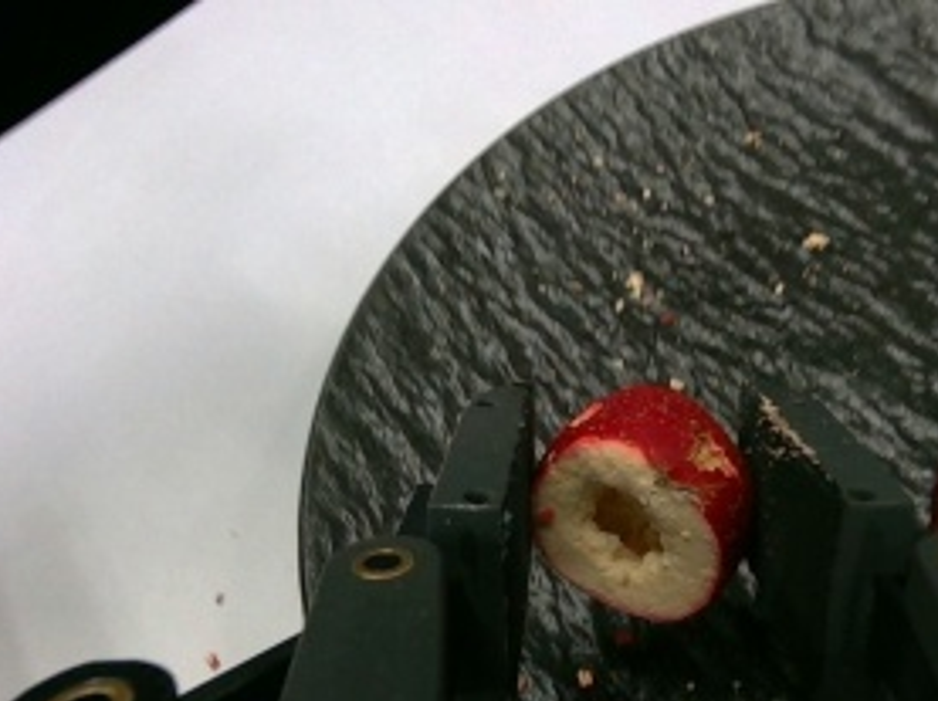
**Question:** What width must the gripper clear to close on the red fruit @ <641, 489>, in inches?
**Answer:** About 1.0 inches.

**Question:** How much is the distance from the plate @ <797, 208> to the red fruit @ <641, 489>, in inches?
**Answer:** Just about 3.8 inches.

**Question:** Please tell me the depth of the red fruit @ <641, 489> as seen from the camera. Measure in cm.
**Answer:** Somewhere near 8.4 centimeters.

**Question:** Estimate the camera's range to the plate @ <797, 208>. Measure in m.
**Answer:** Estimated at 0.157 meters.

